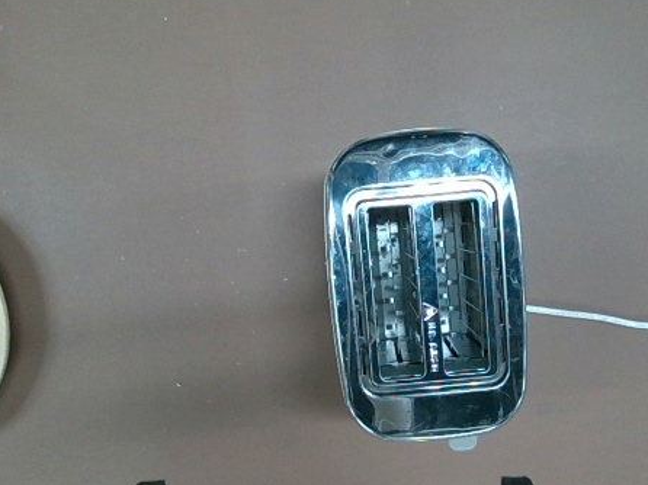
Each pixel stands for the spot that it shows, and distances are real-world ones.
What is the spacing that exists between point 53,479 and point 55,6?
52.9 cm

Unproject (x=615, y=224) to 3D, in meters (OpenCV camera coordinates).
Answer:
(0.319, -0.021, 0.593)

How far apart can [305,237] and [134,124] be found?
222mm

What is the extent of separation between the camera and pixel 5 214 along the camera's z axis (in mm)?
655

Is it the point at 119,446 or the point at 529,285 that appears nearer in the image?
the point at 529,285

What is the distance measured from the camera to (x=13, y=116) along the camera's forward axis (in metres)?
0.649

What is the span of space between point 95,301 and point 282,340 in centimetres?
21.5

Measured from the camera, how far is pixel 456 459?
0.618 meters

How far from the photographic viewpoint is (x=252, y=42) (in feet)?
2.043

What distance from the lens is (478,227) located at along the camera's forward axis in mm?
443

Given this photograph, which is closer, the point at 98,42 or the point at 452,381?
the point at 452,381

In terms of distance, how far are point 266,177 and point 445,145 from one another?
248 millimetres

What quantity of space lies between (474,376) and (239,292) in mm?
294

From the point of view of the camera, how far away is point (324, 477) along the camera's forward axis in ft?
2.075

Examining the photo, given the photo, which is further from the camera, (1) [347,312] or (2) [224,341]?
(2) [224,341]

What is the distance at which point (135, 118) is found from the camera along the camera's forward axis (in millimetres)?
637

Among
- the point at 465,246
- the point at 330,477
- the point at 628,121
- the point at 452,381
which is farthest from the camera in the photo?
the point at 330,477

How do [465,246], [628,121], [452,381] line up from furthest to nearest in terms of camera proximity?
[628,121] > [465,246] > [452,381]

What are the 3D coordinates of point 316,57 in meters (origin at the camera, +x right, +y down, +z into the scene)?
(-0.007, -0.197, 0.617)

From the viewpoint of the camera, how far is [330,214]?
0.444 metres

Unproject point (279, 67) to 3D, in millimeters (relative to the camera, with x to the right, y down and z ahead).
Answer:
(-46, -186, 621)

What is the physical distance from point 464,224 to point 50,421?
1.706ft

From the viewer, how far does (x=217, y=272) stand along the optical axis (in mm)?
635
